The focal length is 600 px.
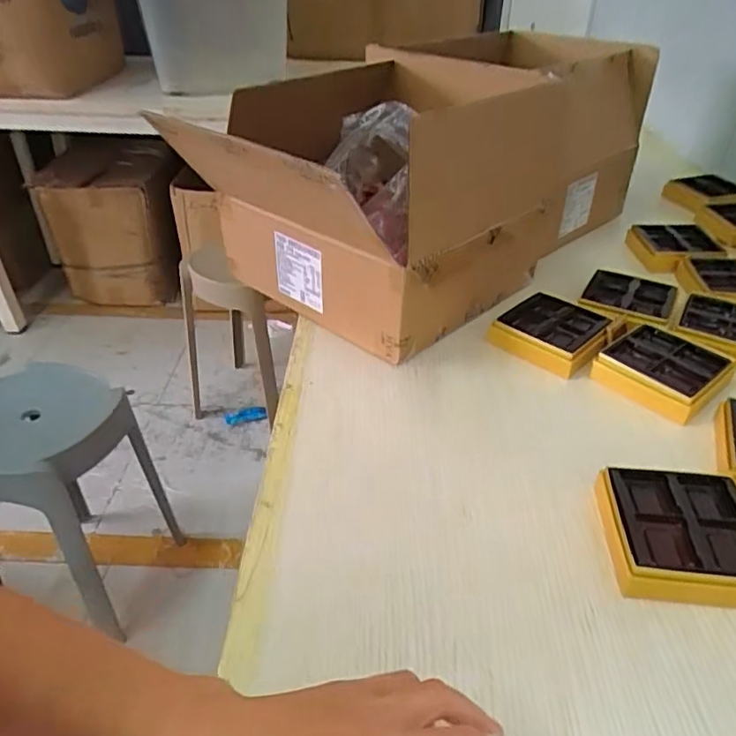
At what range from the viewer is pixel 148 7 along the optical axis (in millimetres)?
1884

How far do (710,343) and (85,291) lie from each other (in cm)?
232.3

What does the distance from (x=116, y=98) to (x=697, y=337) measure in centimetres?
175.2

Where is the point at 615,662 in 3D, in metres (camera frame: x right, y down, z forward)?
(0.152, 0.181, 0.366)

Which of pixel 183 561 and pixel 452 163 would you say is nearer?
pixel 452 163

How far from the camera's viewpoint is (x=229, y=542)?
138.5 centimetres

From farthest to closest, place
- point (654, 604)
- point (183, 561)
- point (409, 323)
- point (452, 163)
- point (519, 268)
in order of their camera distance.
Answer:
point (183, 561), point (519, 268), point (409, 323), point (452, 163), point (654, 604)

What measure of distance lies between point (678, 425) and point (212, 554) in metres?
1.076

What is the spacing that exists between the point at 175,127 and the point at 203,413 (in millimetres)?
1268

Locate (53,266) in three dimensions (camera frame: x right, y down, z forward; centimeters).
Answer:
(-127.9, -41.1, 242.3)

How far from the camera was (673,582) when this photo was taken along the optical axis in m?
0.388

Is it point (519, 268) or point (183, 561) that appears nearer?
point (519, 268)

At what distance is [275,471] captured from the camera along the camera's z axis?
49.1 centimetres

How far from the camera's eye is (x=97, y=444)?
100.6cm

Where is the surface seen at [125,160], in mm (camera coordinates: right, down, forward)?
(-971, -833, 2389)

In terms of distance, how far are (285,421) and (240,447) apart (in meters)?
1.139

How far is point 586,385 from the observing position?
1.942 ft

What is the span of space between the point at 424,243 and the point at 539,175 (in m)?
0.217

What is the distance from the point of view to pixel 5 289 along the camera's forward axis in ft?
7.273

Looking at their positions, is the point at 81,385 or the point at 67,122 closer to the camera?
the point at 81,385

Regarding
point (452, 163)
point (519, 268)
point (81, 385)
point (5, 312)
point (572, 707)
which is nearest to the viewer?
point (572, 707)

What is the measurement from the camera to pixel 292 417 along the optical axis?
54.5cm

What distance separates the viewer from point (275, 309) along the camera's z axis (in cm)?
221.1
